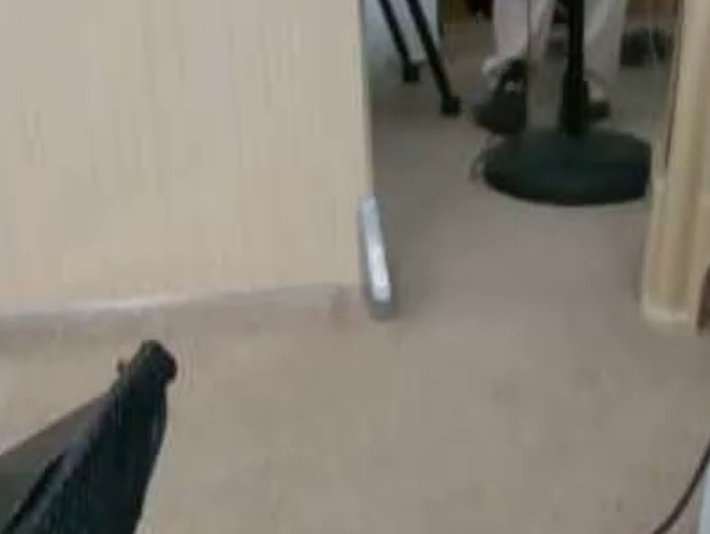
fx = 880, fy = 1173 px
Looking through the camera, point (241, 211) is about 1.43 m away.
Relative to the camera, point (455, 74) sits at a depth of 2.85 m.
The distance separating point (62, 367) and point (259, 144) is roughly 0.38 m.
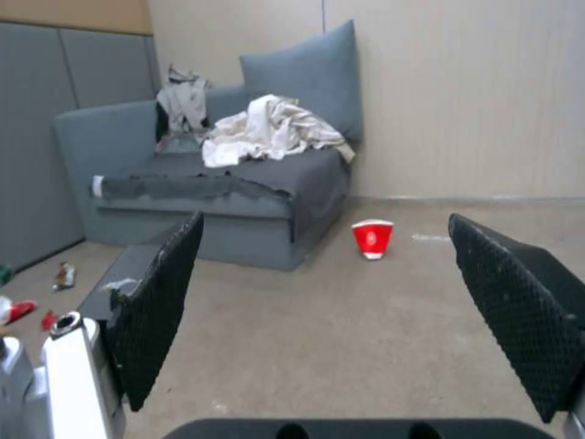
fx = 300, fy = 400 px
Looking through the camera, point (219, 112) is about 1.76 m away.
Relative to the camera, point (333, 47) sits at a depth of 1.46 m.
The distance separating point (181, 184) and point (221, 314) is roughly 0.50 m.
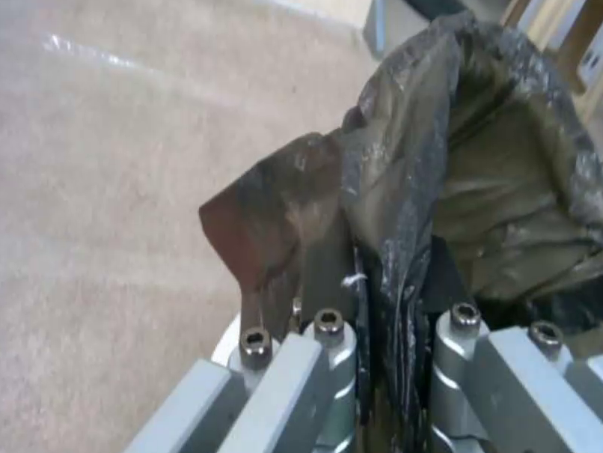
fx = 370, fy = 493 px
Looking through the camera, point (171, 42) is about 0.88 m away.
Relative to the camera, point (34, 78) sits at a depth of 0.68 m.
The distance separating point (583, 68) and point (171, 42) is roughly 1.37 m.
